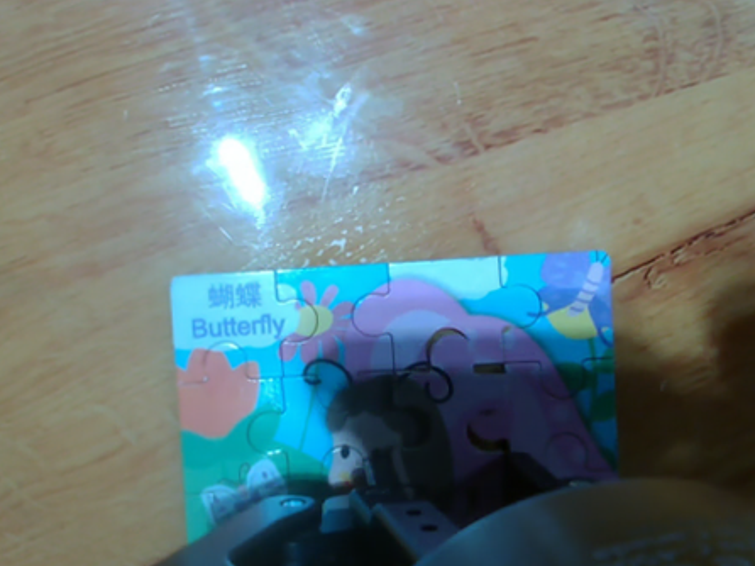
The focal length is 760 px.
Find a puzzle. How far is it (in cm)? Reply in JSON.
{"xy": [369, 373], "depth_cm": 21.2}
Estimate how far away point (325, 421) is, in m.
0.21
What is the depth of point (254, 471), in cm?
21.3
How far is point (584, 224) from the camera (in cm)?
21.3
